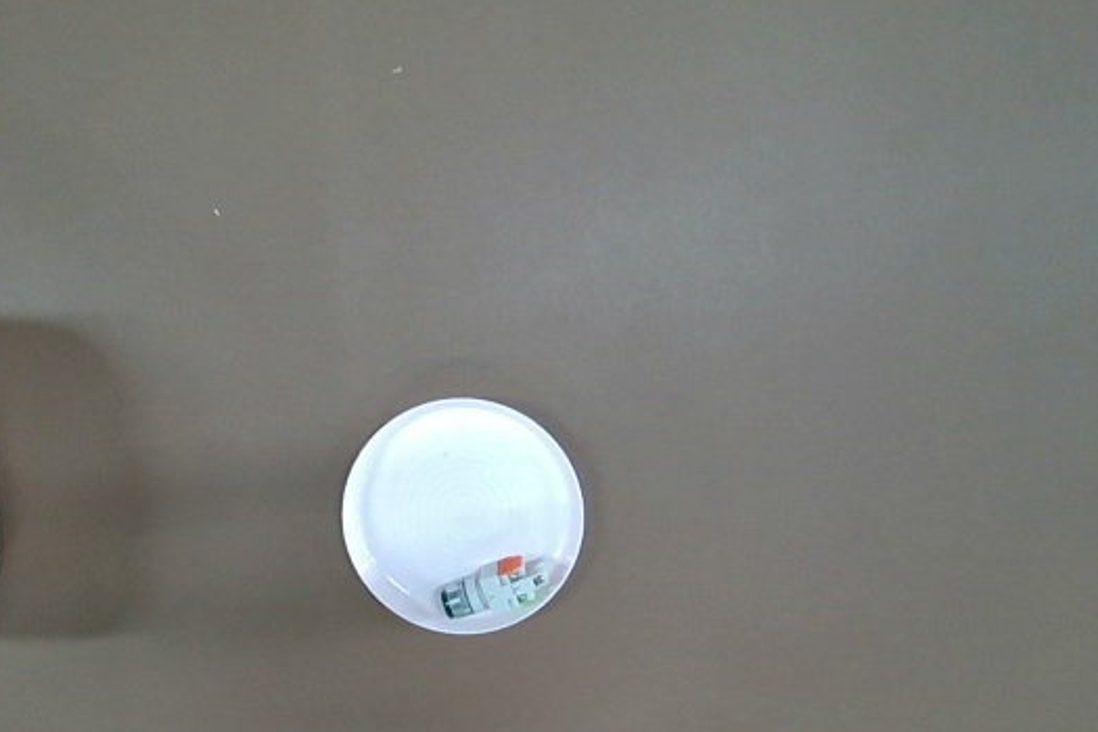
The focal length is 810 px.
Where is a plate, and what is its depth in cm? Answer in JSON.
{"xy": [461, 484], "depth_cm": 62.8}
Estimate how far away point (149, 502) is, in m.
0.637
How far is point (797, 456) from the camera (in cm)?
62.5
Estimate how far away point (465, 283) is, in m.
0.604
